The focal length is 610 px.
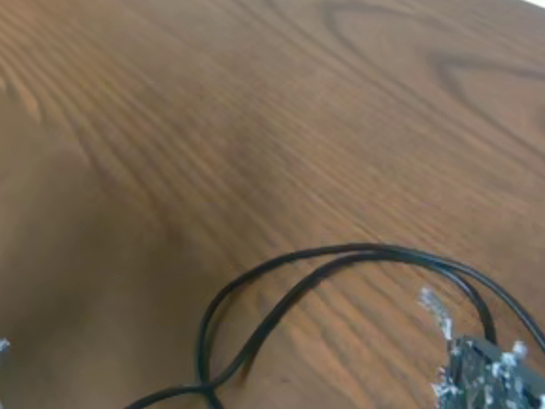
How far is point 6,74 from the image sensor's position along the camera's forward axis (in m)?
0.52

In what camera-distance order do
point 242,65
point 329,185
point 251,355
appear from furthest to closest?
point 242,65 → point 329,185 → point 251,355

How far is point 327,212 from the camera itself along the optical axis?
1.359ft

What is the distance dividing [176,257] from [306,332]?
9.8 centimetres

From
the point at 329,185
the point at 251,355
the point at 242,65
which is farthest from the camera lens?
the point at 242,65

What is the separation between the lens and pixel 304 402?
0.34 metres

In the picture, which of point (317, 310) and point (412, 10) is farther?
point (412, 10)

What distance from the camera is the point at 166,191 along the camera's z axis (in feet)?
1.42

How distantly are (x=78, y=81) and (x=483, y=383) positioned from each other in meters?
0.48

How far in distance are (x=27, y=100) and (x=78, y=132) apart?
0.228 ft

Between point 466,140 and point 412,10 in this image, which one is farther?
point 412,10

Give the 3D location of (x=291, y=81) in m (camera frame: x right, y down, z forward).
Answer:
(0.014, -0.098, 0.488)

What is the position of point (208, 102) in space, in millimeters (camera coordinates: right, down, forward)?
(-52, -81, 483)

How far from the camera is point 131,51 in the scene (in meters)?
0.53

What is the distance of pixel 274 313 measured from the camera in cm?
36.7

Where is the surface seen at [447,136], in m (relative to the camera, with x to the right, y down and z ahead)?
(0.121, -0.048, 0.444)

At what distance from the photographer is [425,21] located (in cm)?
51.8

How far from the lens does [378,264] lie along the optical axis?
0.39 metres

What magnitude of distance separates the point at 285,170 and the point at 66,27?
0.28m

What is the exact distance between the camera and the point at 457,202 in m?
0.41

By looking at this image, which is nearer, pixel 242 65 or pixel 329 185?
pixel 329 185

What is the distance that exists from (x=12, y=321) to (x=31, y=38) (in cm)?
29.5
